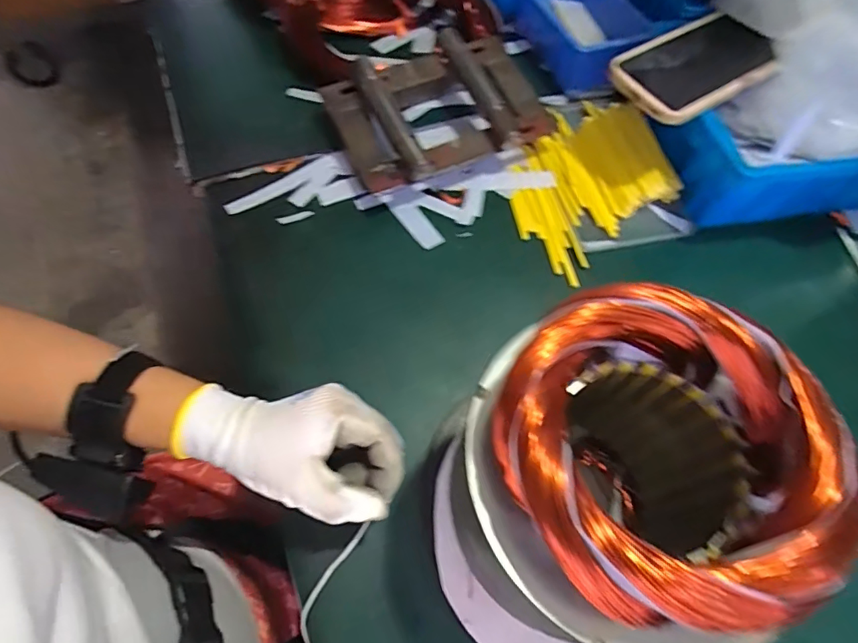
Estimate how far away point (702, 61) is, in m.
0.436
